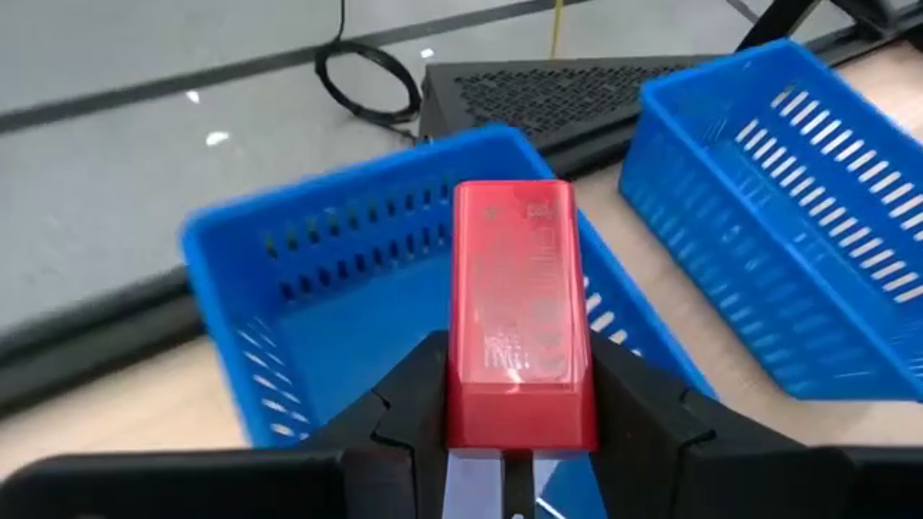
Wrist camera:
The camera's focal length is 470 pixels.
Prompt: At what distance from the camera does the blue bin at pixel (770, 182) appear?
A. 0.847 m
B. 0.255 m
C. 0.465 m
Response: B.

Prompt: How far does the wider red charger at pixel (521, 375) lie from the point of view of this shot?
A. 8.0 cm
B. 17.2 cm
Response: A.

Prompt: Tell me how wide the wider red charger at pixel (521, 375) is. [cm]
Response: 2.4 cm

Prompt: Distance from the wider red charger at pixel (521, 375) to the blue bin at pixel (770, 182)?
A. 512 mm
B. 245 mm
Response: B.

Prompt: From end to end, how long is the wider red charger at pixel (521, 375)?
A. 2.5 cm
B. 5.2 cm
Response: B.

